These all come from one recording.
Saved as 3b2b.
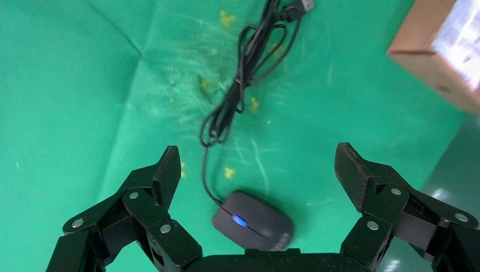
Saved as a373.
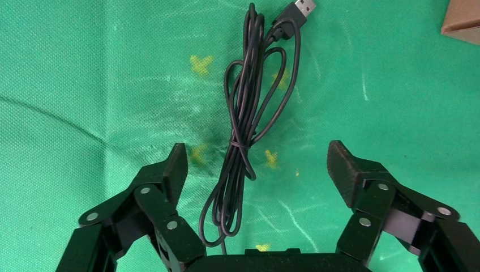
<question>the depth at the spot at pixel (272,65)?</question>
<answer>16.8 cm</answer>
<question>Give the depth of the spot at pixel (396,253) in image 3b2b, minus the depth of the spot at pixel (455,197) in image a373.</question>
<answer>18.4 cm</answer>
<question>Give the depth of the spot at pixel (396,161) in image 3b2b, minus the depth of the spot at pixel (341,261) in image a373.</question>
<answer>28.0 cm</answer>
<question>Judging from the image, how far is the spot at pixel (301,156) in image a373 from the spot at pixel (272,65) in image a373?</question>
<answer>7.1 cm</answer>
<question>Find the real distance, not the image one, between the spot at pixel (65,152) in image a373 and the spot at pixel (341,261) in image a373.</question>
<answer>16.6 cm</answer>
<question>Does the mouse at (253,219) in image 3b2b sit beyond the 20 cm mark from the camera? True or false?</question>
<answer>true</answer>
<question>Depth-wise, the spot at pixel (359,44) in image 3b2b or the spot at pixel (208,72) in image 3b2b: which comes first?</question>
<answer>the spot at pixel (208,72) in image 3b2b</answer>
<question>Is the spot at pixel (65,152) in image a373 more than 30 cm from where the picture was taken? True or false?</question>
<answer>false</answer>
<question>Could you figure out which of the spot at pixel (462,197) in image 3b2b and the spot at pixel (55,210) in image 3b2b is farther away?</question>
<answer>the spot at pixel (462,197) in image 3b2b</answer>
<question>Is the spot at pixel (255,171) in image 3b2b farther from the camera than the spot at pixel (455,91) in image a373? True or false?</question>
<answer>true</answer>
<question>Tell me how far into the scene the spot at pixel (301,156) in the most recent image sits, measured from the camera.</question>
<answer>18.8 cm</answer>
